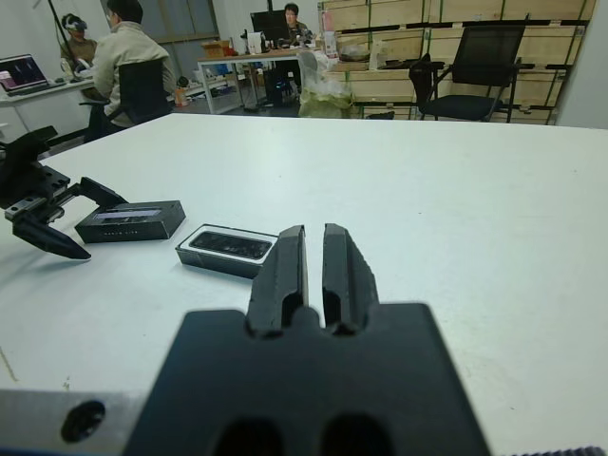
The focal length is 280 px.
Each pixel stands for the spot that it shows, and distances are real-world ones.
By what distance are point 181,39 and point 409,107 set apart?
376.4 centimetres

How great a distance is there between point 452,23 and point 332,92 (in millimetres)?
1042

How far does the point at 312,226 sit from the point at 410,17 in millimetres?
2841

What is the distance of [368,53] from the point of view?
8.590ft

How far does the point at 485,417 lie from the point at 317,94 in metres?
2.723

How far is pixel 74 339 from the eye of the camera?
0.763 feet

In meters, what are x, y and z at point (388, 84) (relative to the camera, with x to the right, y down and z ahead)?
(0.647, -1.393, 2.454)

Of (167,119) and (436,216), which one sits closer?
(436,216)

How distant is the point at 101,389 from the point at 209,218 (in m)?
0.229

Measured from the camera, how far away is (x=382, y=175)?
44.5 cm

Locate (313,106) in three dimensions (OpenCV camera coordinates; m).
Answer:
(0.001, -1.211, 2.492)

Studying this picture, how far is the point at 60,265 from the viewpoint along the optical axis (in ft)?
1.044

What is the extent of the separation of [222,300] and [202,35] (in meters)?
5.511

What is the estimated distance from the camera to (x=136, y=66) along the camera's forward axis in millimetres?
1677

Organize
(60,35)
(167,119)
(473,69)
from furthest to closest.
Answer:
(60,35) > (473,69) > (167,119)

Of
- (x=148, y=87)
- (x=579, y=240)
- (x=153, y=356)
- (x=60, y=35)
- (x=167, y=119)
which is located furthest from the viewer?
(x=60, y=35)

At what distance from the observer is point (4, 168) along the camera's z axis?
288mm

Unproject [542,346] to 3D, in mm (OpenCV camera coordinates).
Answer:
(164, 73, 199)

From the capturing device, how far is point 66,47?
282.3cm

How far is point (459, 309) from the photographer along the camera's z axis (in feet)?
0.757

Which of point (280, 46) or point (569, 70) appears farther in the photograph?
point (280, 46)

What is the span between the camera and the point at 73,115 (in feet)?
9.806

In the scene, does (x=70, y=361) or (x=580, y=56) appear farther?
(x=580, y=56)
